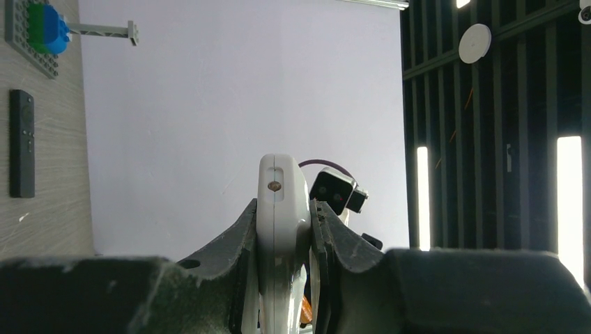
distance camera to point (318, 68) (inches): 36.0
camera range to point (281, 134) (inches): 34.8
camera distance point (280, 65) minus point (125, 24) (inches): 5.3
distance from camera to point (250, 255) (inches): 3.4
point (502, 200) depth (inches): 81.6
point (327, 259) depth from viewpoint (inches): 3.1
